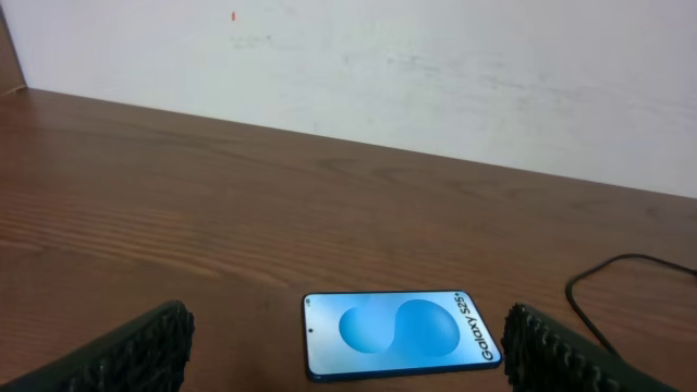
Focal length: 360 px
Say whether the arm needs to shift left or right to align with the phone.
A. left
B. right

B. right

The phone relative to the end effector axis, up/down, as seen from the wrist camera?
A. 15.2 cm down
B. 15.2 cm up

A. 15.2 cm down

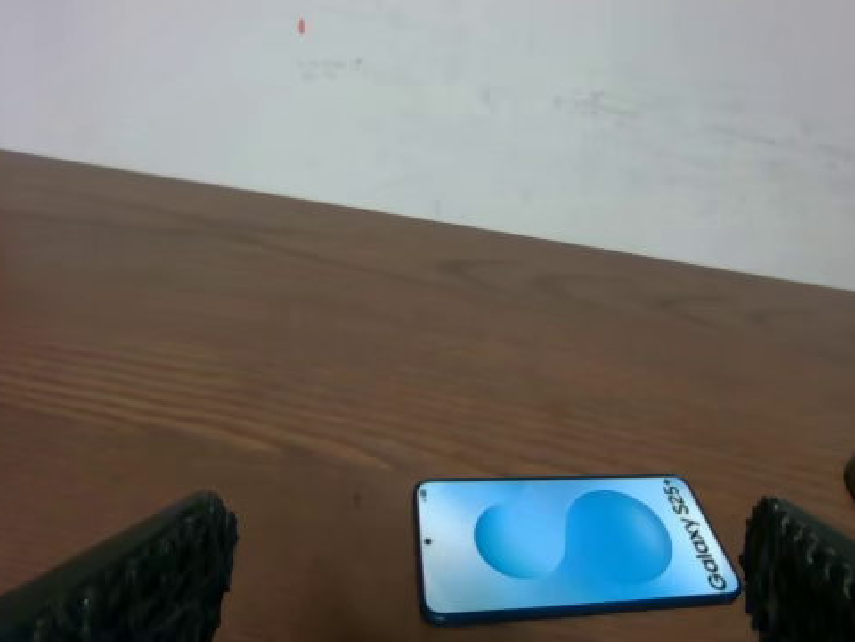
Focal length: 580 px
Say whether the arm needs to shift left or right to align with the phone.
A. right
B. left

A. right

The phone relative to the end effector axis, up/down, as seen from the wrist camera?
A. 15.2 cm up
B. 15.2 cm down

B. 15.2 cm down

